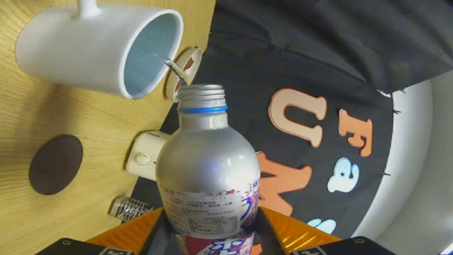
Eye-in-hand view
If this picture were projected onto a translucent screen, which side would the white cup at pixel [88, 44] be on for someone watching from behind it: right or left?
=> Right.
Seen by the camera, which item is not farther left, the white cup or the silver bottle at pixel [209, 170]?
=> The silver bottle.
